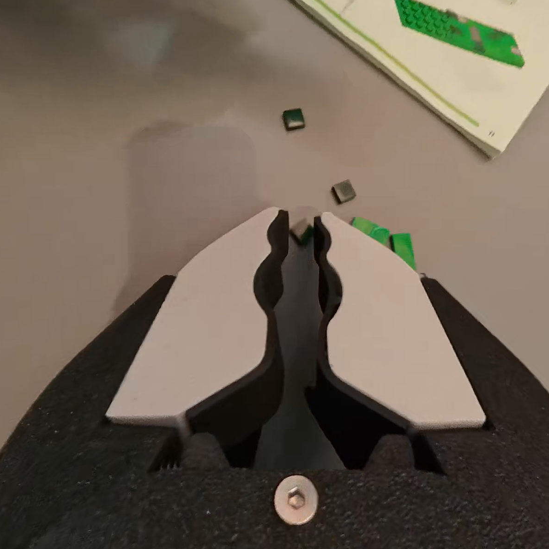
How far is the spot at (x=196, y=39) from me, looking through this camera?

15.6 centimeters, roughly.

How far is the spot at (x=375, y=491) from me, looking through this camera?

5.2 centimeters, roughly.

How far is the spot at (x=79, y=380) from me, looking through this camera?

7.4 centimeters, roughly.

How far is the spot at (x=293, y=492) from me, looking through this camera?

5.4 centimeters, roughly.

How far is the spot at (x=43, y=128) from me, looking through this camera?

14.8 centimeters, roughly.

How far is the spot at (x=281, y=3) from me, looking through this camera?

16.0 centimeters, roughly.

